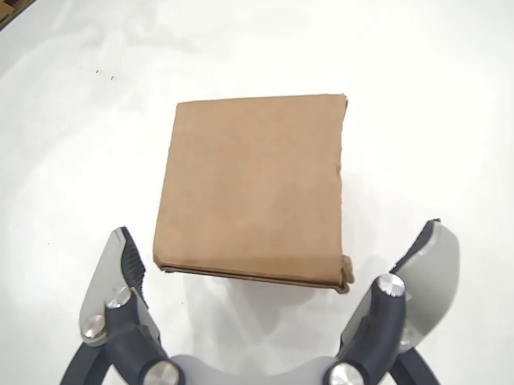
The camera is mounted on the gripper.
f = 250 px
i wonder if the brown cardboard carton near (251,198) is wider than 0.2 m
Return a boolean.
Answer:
false
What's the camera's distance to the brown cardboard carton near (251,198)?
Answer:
approximately 0.102 m
